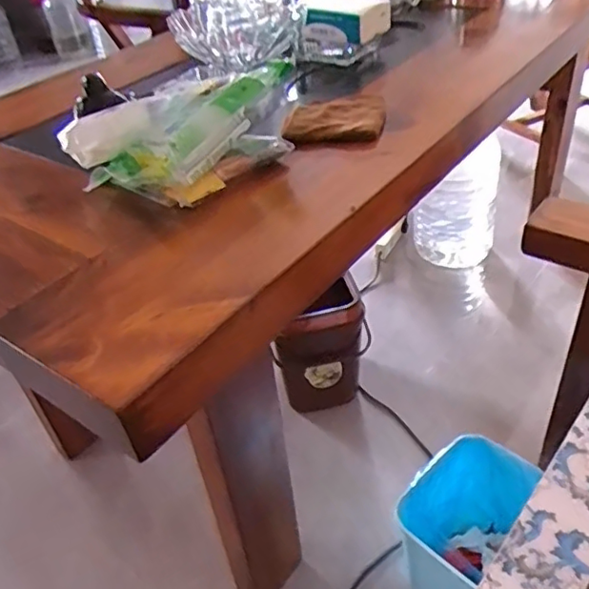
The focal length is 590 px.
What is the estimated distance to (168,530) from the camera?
117.3 centimetres

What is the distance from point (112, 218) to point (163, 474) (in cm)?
66.3

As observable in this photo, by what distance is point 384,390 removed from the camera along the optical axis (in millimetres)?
1342

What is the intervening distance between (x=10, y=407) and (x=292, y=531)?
846 mm

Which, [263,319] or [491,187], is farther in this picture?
[491,187]

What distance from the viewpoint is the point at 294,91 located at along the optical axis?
3.449 feet

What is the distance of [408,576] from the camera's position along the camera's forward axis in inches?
40.38

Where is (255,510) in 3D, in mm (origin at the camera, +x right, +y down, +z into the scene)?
(-58, 327, 890)

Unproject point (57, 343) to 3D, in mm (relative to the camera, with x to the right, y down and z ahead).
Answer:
(-205, 42, 509)

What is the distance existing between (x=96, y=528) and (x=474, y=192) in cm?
125.9

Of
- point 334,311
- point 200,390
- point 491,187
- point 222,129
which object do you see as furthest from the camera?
point 491,187

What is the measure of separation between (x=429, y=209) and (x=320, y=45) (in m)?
0.75

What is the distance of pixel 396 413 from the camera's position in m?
1.32

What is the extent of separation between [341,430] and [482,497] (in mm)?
357

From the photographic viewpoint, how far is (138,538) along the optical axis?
1.20 m

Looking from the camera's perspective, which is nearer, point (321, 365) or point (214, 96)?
point (214, 96)

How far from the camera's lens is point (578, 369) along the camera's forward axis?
79.1 centimetres

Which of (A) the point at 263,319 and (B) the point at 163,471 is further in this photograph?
(B) the point at 163,471

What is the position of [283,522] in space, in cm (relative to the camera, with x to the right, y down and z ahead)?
(-1.7, 36.2, 93.2)

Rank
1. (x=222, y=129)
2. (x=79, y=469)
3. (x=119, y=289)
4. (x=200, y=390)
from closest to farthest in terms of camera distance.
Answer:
(x=200, y=390)
(x=119, y=289)
(x=222, y=129)
(x=79, y=469)

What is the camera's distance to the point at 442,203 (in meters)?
1.70

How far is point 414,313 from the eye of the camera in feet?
5.51

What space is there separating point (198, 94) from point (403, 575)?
2.807 feet
